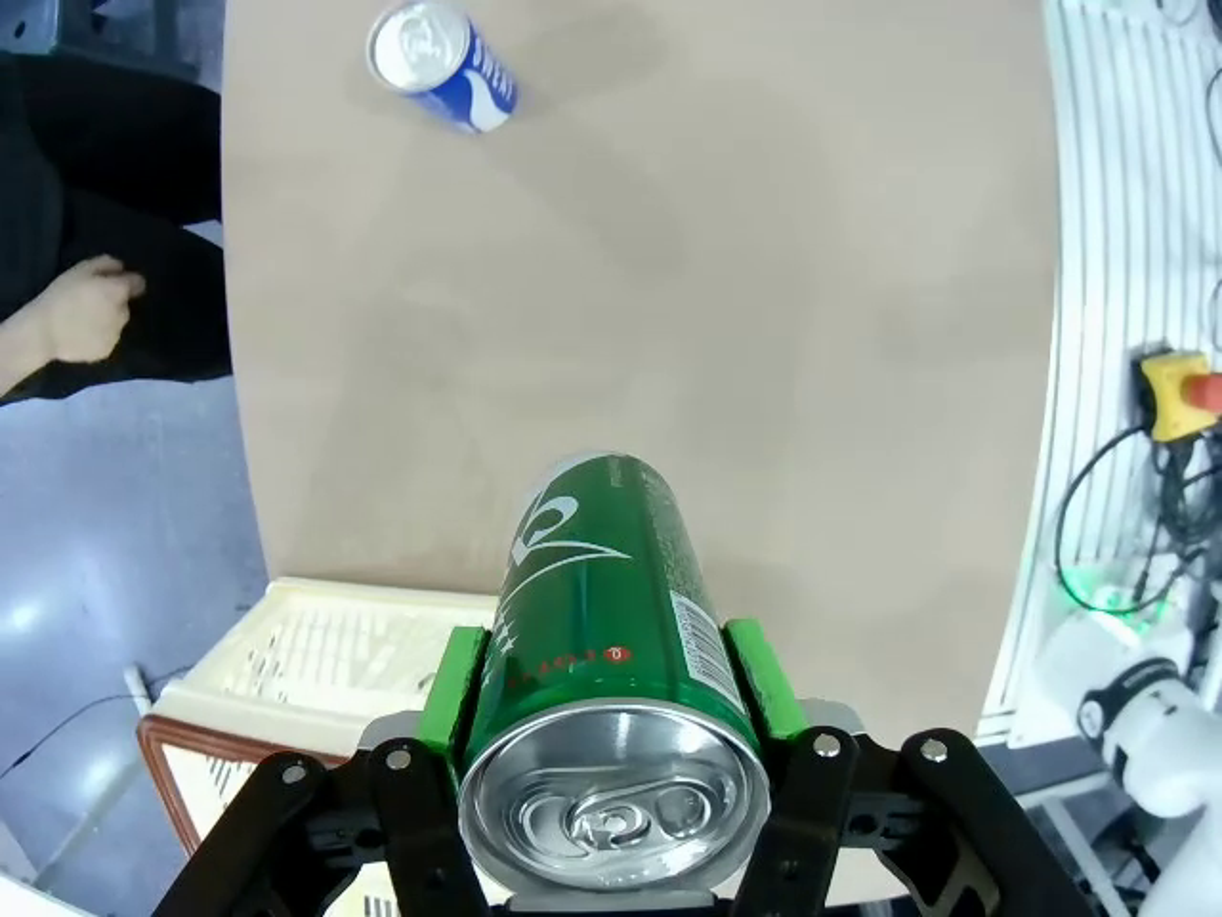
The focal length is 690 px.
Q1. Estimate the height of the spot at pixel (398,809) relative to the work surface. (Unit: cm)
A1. 38.0

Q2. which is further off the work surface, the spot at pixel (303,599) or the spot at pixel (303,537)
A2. spot at pixel (303,599)

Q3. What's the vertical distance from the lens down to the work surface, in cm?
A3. 44.7

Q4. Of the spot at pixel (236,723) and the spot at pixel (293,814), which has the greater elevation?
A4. spot at pixel (293,814)

